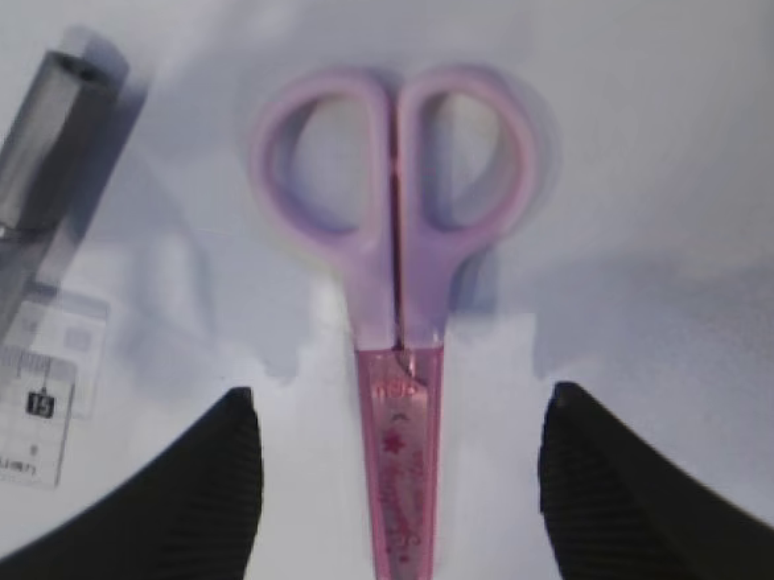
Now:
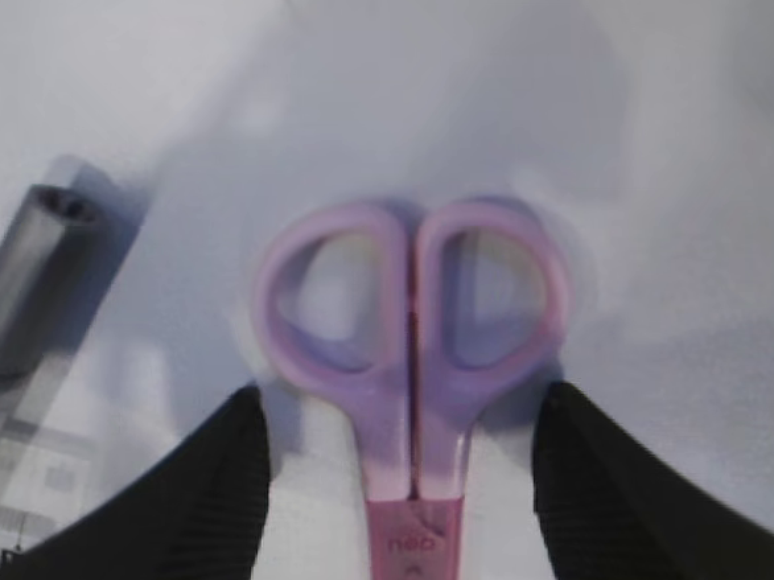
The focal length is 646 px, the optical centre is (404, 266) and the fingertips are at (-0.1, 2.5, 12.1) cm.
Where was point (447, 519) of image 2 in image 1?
[429, 369]
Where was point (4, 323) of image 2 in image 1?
[28, 177]
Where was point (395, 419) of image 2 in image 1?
[380, 276]
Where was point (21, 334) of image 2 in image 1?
[43, 190]
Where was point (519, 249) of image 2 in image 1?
[490, 113]
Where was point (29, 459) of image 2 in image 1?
[49, 320]
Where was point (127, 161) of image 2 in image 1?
[136, 40]
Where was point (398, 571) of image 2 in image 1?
[385, 416]
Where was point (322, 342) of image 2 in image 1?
[314, 204]
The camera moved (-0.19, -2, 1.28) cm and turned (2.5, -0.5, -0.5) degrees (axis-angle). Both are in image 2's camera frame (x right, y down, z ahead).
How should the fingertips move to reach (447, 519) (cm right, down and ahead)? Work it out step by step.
Match in image 1: (429, 369)
Lens distortion: small
With the camera's turn undone = (429, 369) rotated by (-2.5, 0.5, 0.5) degrees = (434, 398)
Parallax in y = 398 − 519 = -121 px
Pixels from centre = 398 − 266 = 132 px
Depth = (focal length × move down − pixels from centre × move ahead) / parallax = (646 × (-2) − 132 × 1.28) / (-121) = (-1292 − 168.96) / (-121) = -1460.96 / (-121) = 12.1 cm
Right of the camera = (x − centre x) × depth / focal length = (447 − 404) × 12.1 / 646 = 0.8 cm
Down from the camera = (y − centre y) × depth / focal length = (519 − 266) × 12.1 / 646 = 4.7 cm
Offset = (right, down, depth) − fingertips = (0.8, 4.7, 12.1) − (-0.1, 2.5, 12.1) = (0.9, 2.2, 0.0) cm
Between the fingers? no
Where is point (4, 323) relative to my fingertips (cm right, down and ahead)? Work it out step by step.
Match in image 1: (28, 177)
Lens distortion: small
With the camera's turn undone = (28, 177) rotated by (-2.5, 0.5, 0.5) degrees = (38, 203)
Parallax in y = 203 − 323 = -120 px
Pixels from centre = 203 − 266 = -63 px
Depth = (focal length × move down − pixels from centre × move ahead) / parallax = (646 × (-2) − (-63) × 1.28) / (-120) = (-1292 − (-80.64)) / (-120) = -1211.36 / (-120) = 10.1 cm
Right of the camera = (x − centre x) × depth / focal length = (4 − 404) × 10.1 / 646 = -6.3 cm
Down from the camera = (y − centre y) × depth / focal length = (323 − 266) × 10.1 / 646 = 0.9 cm
Offset = (right, down, depth) − fingertips = (-6.3, 0.9, 10.1) − (-0.1, 2.5, 12.1) = (-6.2, -1.6, -2.0) cm
Between the fingers? no
